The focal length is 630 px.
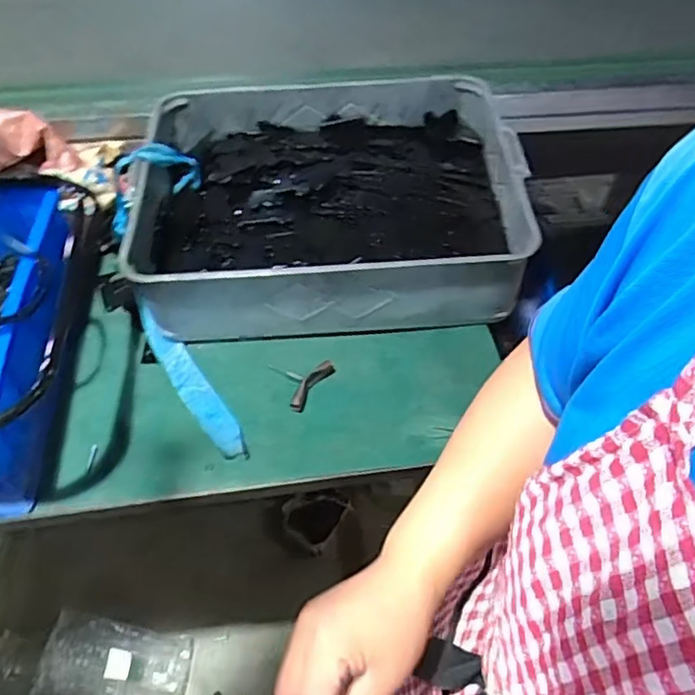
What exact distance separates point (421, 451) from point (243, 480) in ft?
0.66

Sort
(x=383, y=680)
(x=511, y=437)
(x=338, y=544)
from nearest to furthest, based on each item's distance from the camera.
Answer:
(x=383, y=680), (x=511, y=437), (x=338, y=544)

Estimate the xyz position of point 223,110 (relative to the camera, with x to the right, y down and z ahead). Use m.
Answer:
(-0.182, -0.349, 0.936)

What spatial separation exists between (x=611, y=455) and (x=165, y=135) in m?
0.87

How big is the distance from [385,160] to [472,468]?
588 mm

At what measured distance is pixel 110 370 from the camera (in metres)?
0.79

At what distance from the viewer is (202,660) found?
1170 millimetres

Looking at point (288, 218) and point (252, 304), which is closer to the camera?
point (252, 304)

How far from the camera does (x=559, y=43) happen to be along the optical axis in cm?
116.7

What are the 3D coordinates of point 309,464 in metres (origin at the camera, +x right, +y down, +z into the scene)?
(-0.042, 0.131, 0.710)

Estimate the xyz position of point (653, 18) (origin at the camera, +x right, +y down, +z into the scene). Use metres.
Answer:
(0.577, -0.621, 1.197)

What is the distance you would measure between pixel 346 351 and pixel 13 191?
1.497 feet

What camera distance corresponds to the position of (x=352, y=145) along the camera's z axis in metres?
0.94

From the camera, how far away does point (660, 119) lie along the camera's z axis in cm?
101.1

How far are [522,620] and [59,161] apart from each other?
0.81m

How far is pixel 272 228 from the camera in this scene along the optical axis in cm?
88.4

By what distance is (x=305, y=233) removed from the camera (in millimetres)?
872

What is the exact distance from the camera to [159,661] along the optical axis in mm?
1155

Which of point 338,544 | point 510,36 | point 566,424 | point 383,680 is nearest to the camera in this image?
point 566,424

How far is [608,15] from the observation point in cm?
118.2

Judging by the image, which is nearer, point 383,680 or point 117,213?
point 383,680

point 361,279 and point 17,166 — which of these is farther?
point 17,166

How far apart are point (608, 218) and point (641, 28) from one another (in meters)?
0.51
